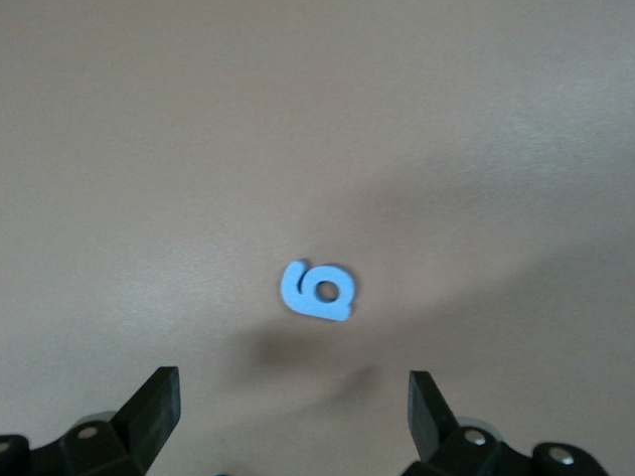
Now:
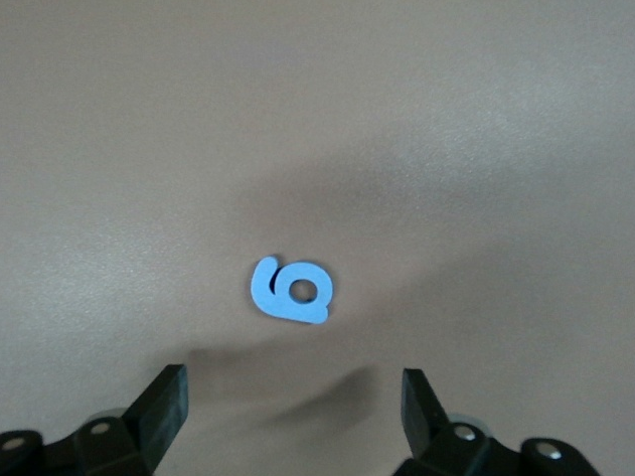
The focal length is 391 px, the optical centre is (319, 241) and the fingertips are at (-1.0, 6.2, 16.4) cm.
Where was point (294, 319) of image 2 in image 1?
[319, 316]
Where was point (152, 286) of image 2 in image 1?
[202, 286]
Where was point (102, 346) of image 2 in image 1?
[164, 336]
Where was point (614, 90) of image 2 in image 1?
out of view
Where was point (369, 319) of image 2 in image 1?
[390, 318]
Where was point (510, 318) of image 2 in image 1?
[536, 320]
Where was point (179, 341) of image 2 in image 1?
[224, 334]
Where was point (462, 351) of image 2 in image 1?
[484, 351]
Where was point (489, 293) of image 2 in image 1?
[512, 295]
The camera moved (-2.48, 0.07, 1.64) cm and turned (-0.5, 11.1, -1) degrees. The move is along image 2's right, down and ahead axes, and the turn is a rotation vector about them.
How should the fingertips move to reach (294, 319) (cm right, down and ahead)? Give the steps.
Same point in image 1: (319, 316)
Lens distortion: small
Without the rotation = (319, 316) rotated by (0.5, -11.1, 1) degrees = (241, 313)
Shift in x = 241 − 294 = -53 px
Pixels from centre = 241 − 319 = -78 px
Depth = (focal length × move right − pixels from centre × move ahead) / shift = (391 × (-2.48) − (-78) × 1.64) / (-53) = (-969.68 − (-127.92)) / (-53) = -841.76 / (-53) = 15.9 cm
Right of the camera = (x − centre x) × depth / focal length = (294 − 319) × 15.9 / 391 = -1.0 cm
Down from the camera = (y − centre y) × depth / focal length = (319 − 241) × 15.9 / 391 = 3.2 cm
From the fingertips = (right, down, depth) − fingertips = (-1.0, 3.2, 15.9) − (-1.0, 6.2, 16.4) = (0.0, -3.0, -0.5) cm
Between the fingers? no
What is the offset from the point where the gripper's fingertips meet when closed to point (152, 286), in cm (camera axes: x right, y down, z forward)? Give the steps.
Same point in image 1: (202, 286)
Lens distortion: small
Without the rotation = (202, 286) rotated by (0.5, -11.1, 1) degrees = (113, 283)
Shift in x = 113 − 152 = -39 px
Pixels from centre = 113 − 319 = -206 px
Depth = (focal length × move right − pixels from centre × move ahead) / shift = (391 × (-2.48) − (-206) × 1.64) / (-39) = (-969.68 − (-337.84)) / (-39) = -631.84 / (-39) = 16.2 cm
Right of the camera = (x − centre x) × depth / focal length = (152 − 319) × 16.2 / 391 = -6.9 cm
Down from the camera = (y − centre y) × depth / focal length = (286 − 241) × 16.2 / 391 = 1.9 cm
From the fingertips = (right, down, depth) − fingertips = (-6.9, 1.9, 16.2) − (-1.0, 6.2, 16.4) = (-5.9, -4.3, -0.2) cm
Between the fingers? no
